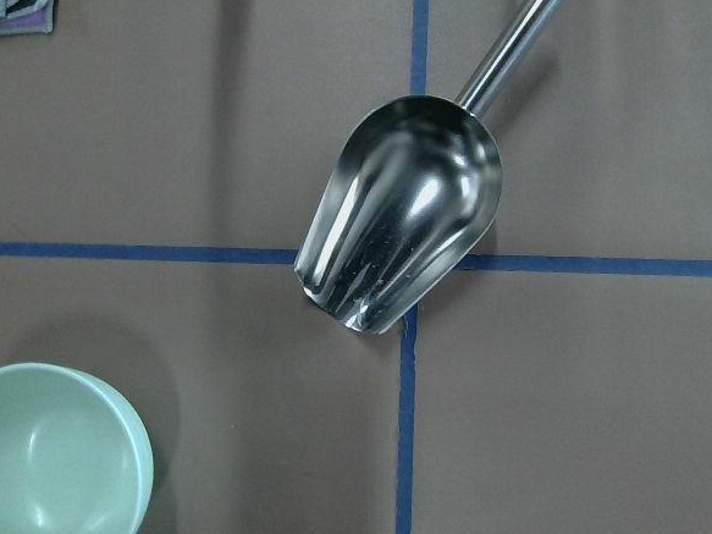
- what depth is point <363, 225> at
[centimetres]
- I'd estimate 34.6cm.
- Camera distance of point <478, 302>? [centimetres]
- Roughly 35.5cm.
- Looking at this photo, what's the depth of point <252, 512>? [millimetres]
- 365mm or so.
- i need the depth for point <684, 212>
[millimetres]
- 343mm.
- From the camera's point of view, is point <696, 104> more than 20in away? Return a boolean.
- false
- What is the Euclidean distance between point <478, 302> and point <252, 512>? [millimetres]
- Close to 198mm.
